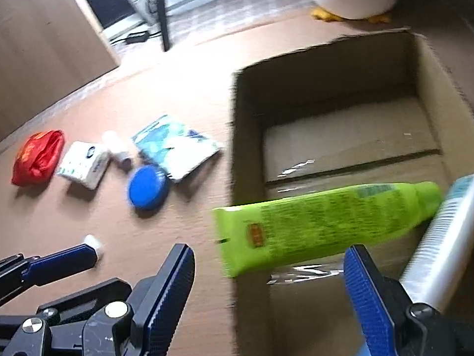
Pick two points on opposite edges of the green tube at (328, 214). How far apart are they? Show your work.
Real size ~ 4.1 cm
Endpoints: (325, 191), (335, 253)
Apparent size = sqrt((335 - 325)**2 + (253 - 191)**2) = 63 px
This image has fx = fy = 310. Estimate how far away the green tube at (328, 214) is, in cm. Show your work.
Depth = focal length * real size / apparent size = 310 * 4.1 / 63 = 20.2 cm
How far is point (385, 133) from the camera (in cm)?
25.5
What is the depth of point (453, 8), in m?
0.312
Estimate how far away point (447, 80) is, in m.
0.200
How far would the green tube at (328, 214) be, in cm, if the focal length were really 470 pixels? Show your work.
Depth = focal length * real size / apparent size = 470 * 4.1 / 63 = 30.6 cm
